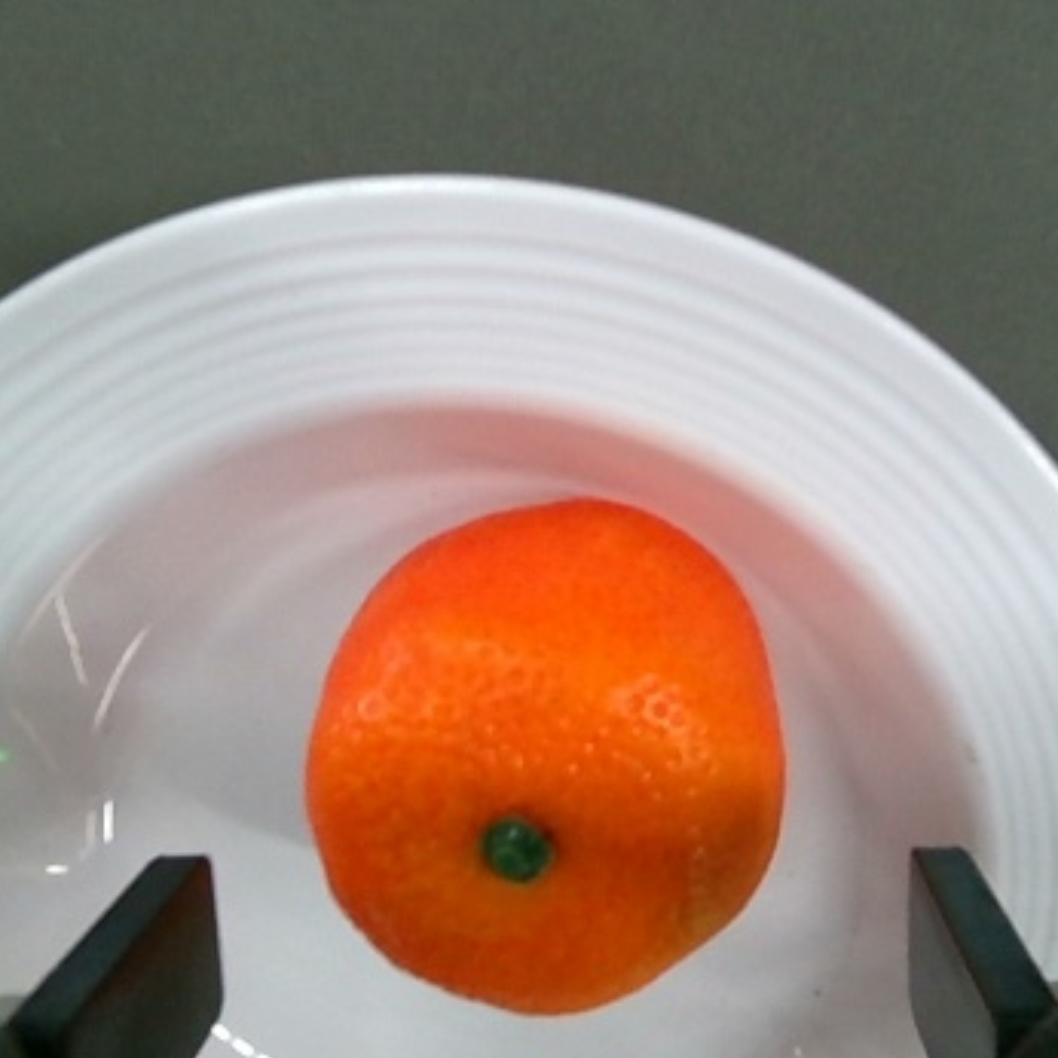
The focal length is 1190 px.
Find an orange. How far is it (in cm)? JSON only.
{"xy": [548, 735], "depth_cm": 14.4}
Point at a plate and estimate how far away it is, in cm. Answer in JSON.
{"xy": [53, 606], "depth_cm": 18.1}
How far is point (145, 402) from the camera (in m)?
0.166
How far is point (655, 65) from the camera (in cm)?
18.1
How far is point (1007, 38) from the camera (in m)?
0.180
